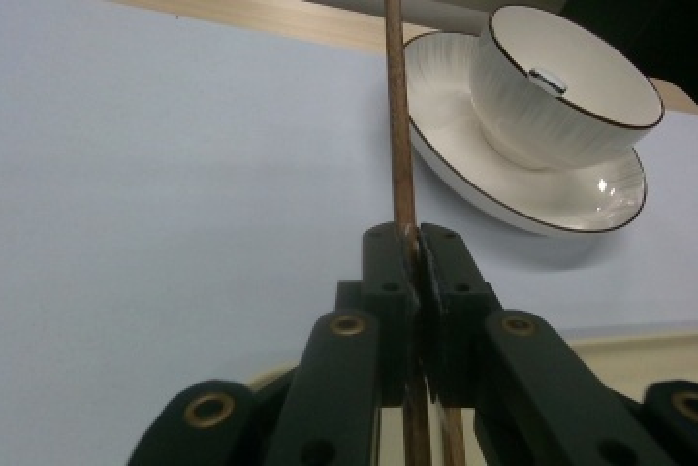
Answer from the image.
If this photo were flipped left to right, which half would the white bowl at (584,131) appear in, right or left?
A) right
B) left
B
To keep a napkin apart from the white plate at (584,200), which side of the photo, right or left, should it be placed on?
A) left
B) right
A
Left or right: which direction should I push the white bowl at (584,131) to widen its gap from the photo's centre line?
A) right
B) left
A
